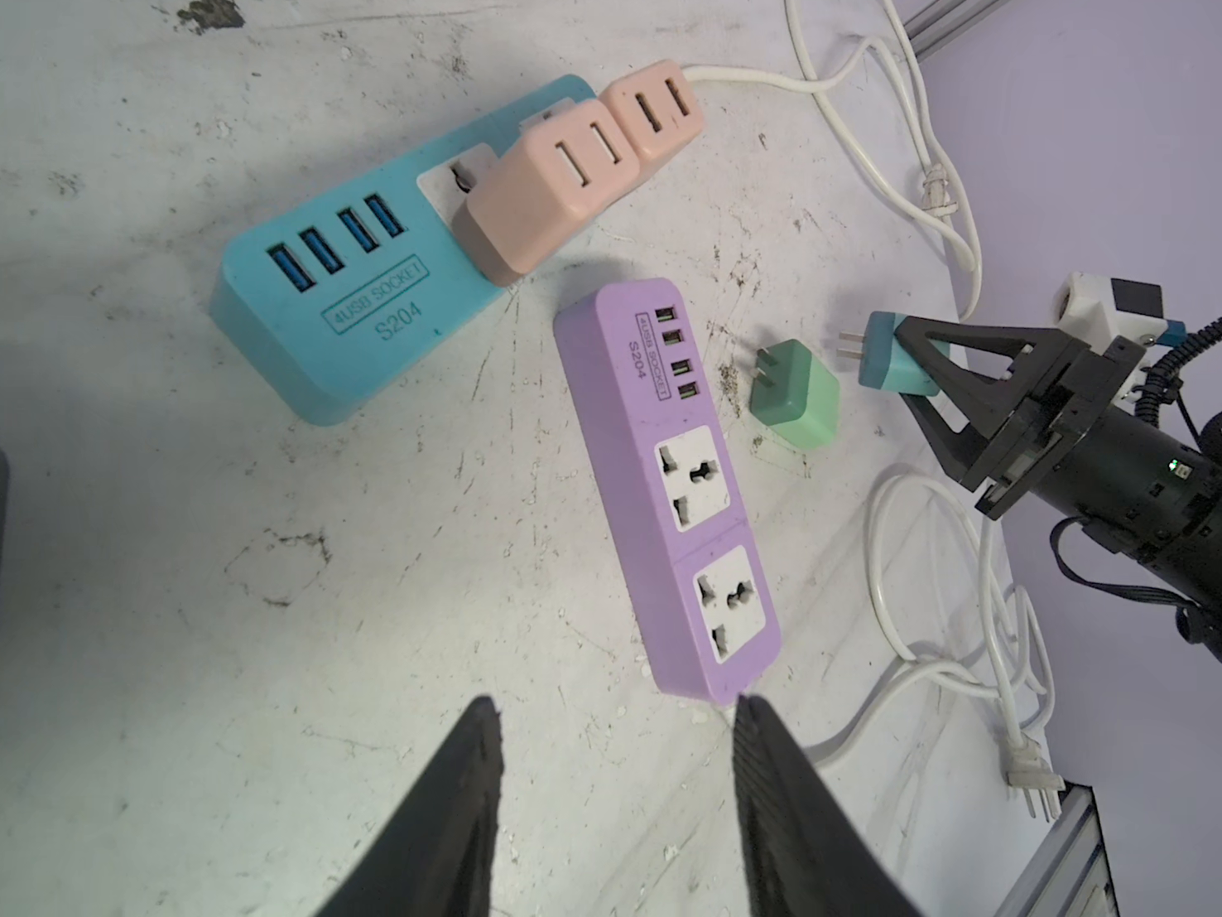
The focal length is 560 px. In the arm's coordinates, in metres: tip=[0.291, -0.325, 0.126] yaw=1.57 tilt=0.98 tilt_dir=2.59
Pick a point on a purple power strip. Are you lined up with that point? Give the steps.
Purple power strip: pixel (671, 483)
Going straight down, the gripper lands at: (407, 679)
Error right in the image: about 0.083 m
Error up in the image: about 0.062 m
Image right, in the arm's axes = (cos(yaw), sin(yaw)) = (cos(1.57), sin(1.57)) = (0.001, 1.000)
Image up, in the arm's axes = (-sin(yaw), cos(yaw)) = (-1.000, 0.001)
Move = error right * image right + error up * image up = 0.083 * (0.001, 1.000) + 0.062 * (-1.000, 0.001) = (-0.062, 0.083) m
Target = tip + move = (0.291, -0.325) + (-0.062, 0.083) = (0.229, -0.242) m
Length of the move = sqrt((-0.062)^2 + 0.083^2) = 0.104 m
Lined up (within 0.02 m)? 0.104 >= 0.02, so no
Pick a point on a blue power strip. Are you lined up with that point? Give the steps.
Blue power strip: pixel (353, 292)
Going straight down, the gripper lands at: (407, 679)
Error right in the image: about -0.038 m
Error up in the image: about 0.097 m
Image right, in the arm's axes = (cos(yaw), sin(yaw)) = (cos(1.57), sin(1.57)) = (0.001, 1.000)
Image up, in the arm's axes = (-sin(yaw), cos(yaw)) = (-1.000, 0.001)
Move = error right * image right + error up * image up = -0.038 * (0.001, 1.000) + 0.097 * (-1.000, 0.001) = (-0.097, -0.038) m
Target = tip + move = (0.291, -0.325) + (-0.097, -0.038) = (0.194, -0.363) m
Length of the move = sqrt((-0.097)^2 + (-0.038)^2) = 0.104 m
Lined up (within 0.02 m)? 0.104 >= 0.02, so no
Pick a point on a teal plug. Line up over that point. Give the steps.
Teal plug: pixel (881, 346)
Going straight down, the gripper lands at: (407, 679)
Error right in the image: about 0.251 m
Error up in the image: about 0.160 m
Image right, in the arm's axes = (cos(yaw), sin(yaw)) = (cos(1.57), sin(1.57)) = (0.001, 1.000)
Image up, in the arm's axes = (-sin(yaw), cos(yaw)) = (-1.000, 0.001)
Move = error right * image right + error up * image up = 0.251 * (0.001, 1.000) + 0.160 * (-1.000, 0.001) = (-0.160, 0.251) m
Target = tip + move = (0.291, -0.325) + (-0.160, 0.251) = (0.131, -0.074) m
Length of the move = sqrt((-0.160)^2 + 0.251^2) = 0.298 m
Lined up already (within 0.02 m)? 0.298 >= 0.02, so no
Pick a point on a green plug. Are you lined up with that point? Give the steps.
Green plug: pixel (796, 396)
Going straight down, the gripper lands at: (407, 679)
Error right in the image: about 0.175 m
Error up in the image: about 0.117 m
Image right, in the arm's axes = (cos(yaw), sin(yaw)) = (cos(1.57), sin(1.57)) = (0.001, 1.000)
Image up, in the arm's axes = (-sin(yaw), cos(yaw)) = (-1.000, 0.001)
Move = error right * image right + error up * image up = 0.175 * (0.001, 1.000) + 0.117 * (-1.000, 0.001) = (-0.117, 0.175) m
Target = tip + move = (0.291, -0.325) + (-0.117, 0.175) = (0.174, -0.150) m
Length of the move = sqrt((-0.117)^2 + 0.175^2) = 0.211 m
Lined up (within 0.02 m)? 0.211 >= 0.02, so no
